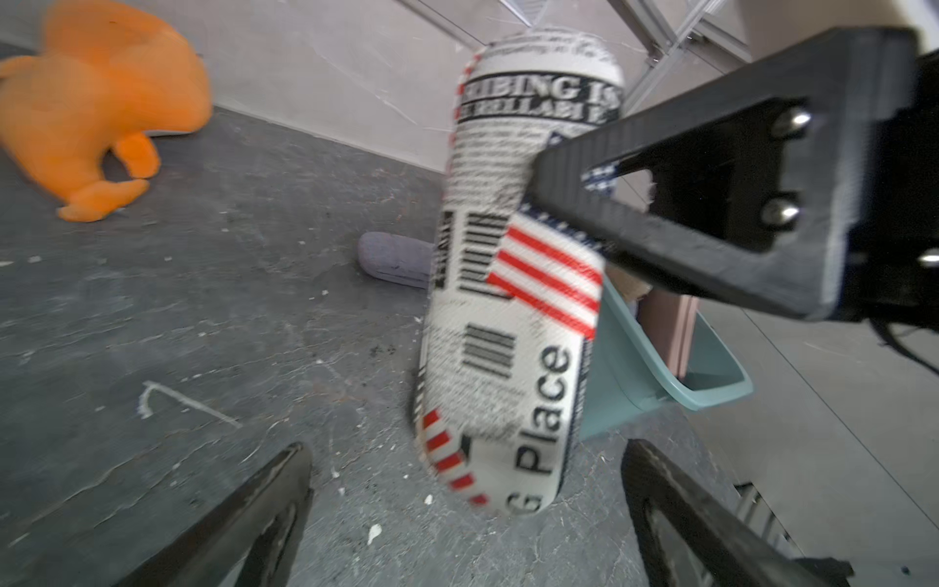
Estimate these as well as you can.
Am I, at my fingertips, closer than 20 centimeters to the orange plush toy?
A) Yes
B) No
=> B
